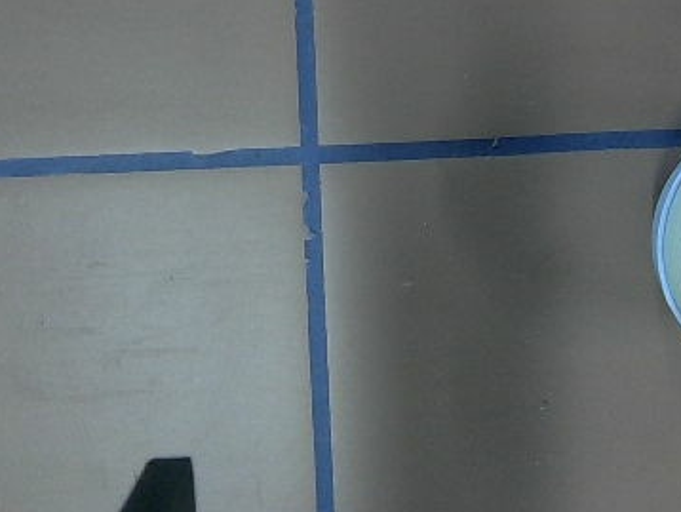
Camera-to-point at (356, 364) range? In cm, please. Round it. 51 cm or so.
I'd like the distance from the camera to the point at (156, 423). In cm, please. Round it. About 52 cm from the camera.
I want to know how far the point at (37, 400) is from the camera. In cm, please. Round it. About 51 cm.
So how far away from us is the point at (383, 440) in this picture? In cm, please. Round it. 52 cm or so.
Is the gap between the camera and the point at (457, 495) smaller than 90 cm? Return a boolean. True
Estimate depth: the point at (508, 471). In cm, please. Round it. I'd estimate 52 cm.
